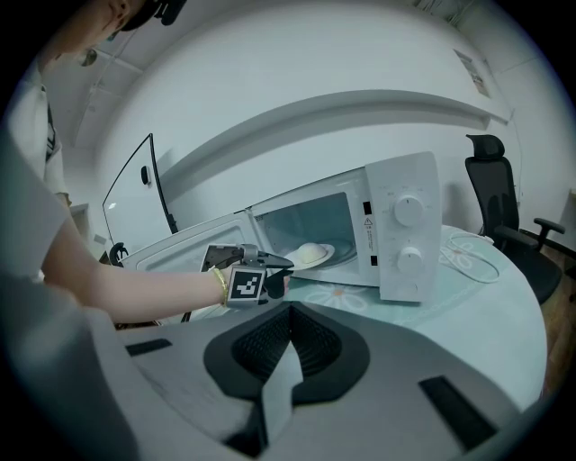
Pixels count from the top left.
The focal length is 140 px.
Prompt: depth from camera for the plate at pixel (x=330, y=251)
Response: 36.7 centimeters

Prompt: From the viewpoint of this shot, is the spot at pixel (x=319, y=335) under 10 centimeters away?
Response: yes

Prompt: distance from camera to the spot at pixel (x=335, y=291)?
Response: 30.8 centimeters

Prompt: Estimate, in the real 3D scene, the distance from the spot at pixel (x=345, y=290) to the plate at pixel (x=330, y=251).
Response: 11.1 centimeters

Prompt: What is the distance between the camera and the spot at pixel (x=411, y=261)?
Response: 15.4 centimeters

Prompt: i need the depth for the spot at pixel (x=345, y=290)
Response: 29.7 centimeters

